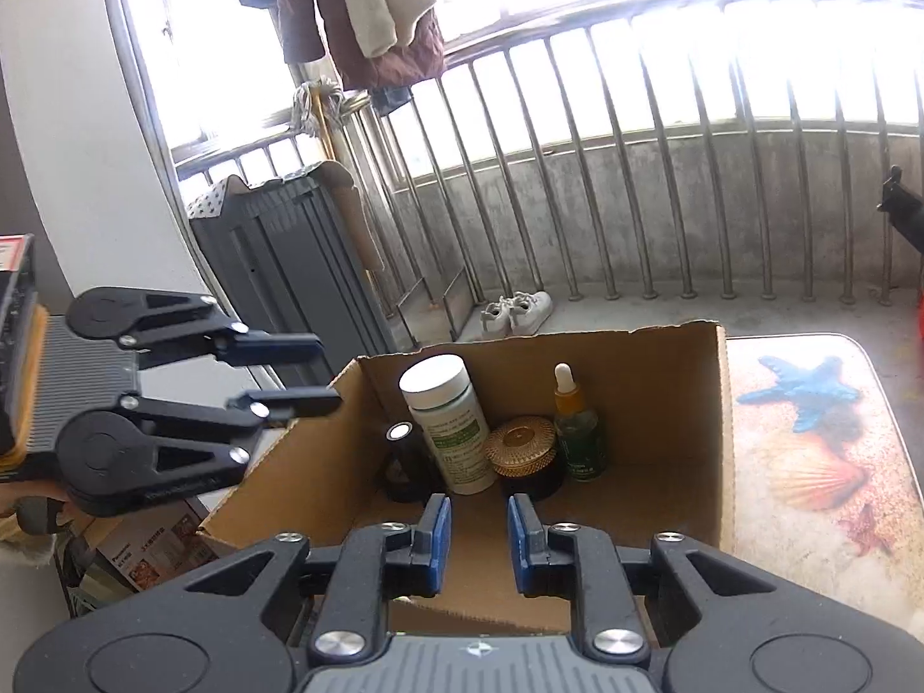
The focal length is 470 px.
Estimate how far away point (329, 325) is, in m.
1.30
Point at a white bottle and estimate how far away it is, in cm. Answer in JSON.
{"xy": [439, 392], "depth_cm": 34.2}
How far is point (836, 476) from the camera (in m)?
0.27
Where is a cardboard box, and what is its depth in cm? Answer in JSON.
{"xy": [655, 387], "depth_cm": 32.5}
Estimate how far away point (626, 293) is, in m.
1.77
